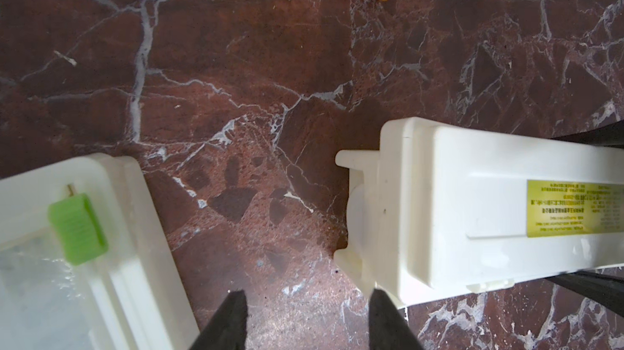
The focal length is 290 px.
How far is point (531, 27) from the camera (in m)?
0.306
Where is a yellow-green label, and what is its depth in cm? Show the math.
Position in the image: (568, 207)
Opposite edges: (605, 232), (607, 184)
Apparent size = sqrt((607 - 605)^2 + (232 - 184)^2) = 48 px
Real size: about 2.8 cm
Distance = focal length * real size / apparent size = 290 * 2.8 / 48 = 16.9 cm
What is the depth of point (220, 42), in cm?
19.5
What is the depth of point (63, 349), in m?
0.114
